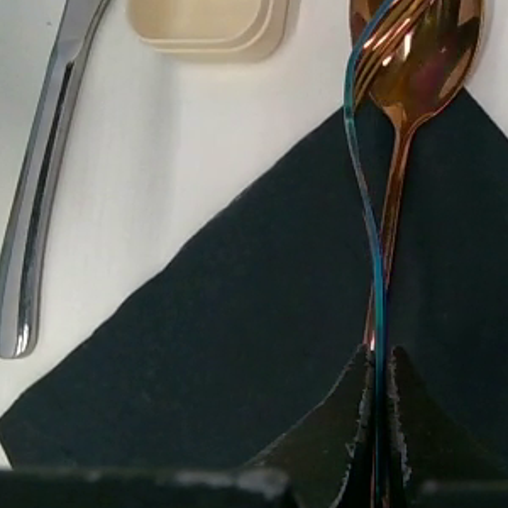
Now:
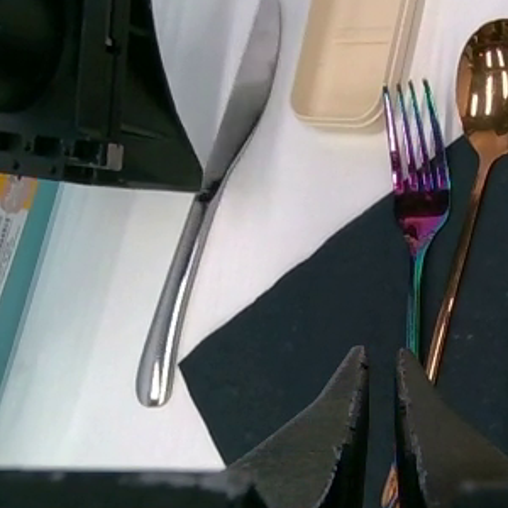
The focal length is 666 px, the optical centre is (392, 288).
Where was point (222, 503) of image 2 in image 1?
on the gripper
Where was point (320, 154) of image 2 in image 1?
[176, 104]
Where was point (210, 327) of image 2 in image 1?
[36, 347]
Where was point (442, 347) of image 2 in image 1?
hidden
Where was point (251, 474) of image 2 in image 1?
on the gripper
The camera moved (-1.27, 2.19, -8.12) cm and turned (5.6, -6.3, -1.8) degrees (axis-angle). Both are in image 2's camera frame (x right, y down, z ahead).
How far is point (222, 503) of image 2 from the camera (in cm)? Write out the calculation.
In image 1: it moves with the camera, so can't triangulate
Depth ≈ 4.0 cm
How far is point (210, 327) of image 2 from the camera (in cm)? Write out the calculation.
In image 1: (36, 347)
Lens distortion: small
Corrected for the turn = (36, 347) rotated by (-5.6, 6.3, 1.8) degrees = (119, 399)
Shift in x = 119 - 210 = -91 px
Pixels from centre = 119 - 392 = -273 px
Depth = (focal length · move right - pixels from centre · move ahead) / shift = (666 · (-1.27) - (-273) · (-8.12)) / (-91) = (-845.82 - 2216.76) / (-91) = -3062.58 / (-91) = 33.7 cm
